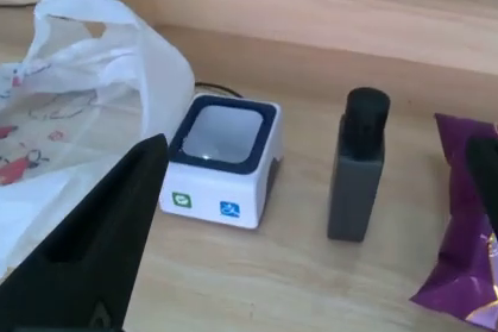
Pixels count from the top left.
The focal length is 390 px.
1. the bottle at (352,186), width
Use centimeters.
About 3.5 cm.
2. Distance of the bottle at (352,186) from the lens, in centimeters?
Somewhere near 31.0 cm.
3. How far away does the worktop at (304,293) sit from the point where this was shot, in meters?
It's 0.331 m away.
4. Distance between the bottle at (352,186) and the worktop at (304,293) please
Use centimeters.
Looks like 10.3 cm.
